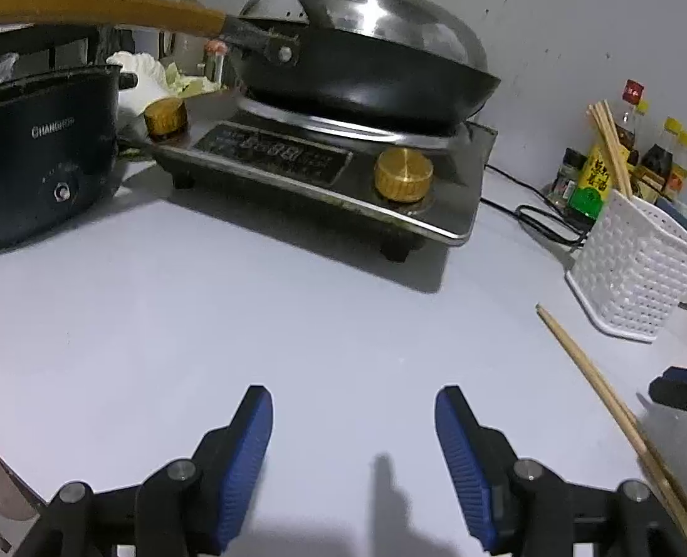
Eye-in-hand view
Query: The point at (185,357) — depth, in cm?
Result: 20.5 cm
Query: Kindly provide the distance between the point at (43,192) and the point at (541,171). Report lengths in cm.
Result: 73.7 cm
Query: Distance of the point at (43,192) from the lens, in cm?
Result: 23.7 cm
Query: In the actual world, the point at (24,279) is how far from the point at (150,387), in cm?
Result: 15.8 cm
